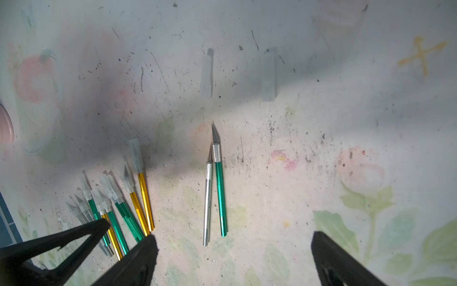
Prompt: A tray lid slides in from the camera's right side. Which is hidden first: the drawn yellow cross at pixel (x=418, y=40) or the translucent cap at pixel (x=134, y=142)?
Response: the drawn yellow cross

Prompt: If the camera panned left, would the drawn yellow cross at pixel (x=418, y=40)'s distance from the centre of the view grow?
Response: yes

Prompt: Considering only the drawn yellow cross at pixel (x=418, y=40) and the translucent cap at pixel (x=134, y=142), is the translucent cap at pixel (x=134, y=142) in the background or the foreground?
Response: the background

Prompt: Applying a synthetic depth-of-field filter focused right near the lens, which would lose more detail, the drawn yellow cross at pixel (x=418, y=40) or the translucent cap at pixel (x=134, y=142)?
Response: the translucent cap

